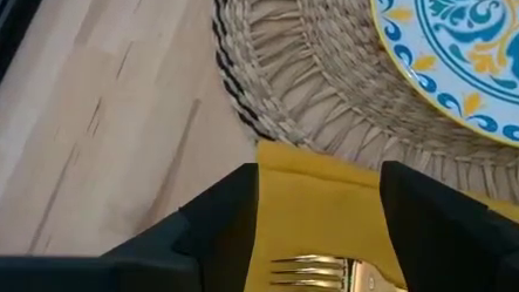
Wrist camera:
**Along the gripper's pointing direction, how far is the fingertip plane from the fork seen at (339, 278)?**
About 7.6cm.

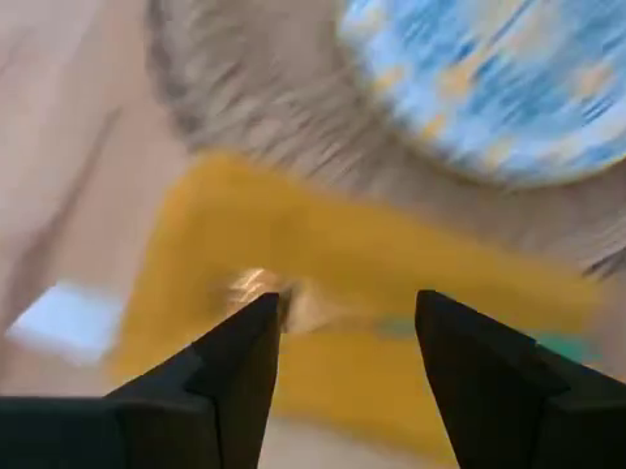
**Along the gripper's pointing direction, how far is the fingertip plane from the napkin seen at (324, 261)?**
About 10.7cm.

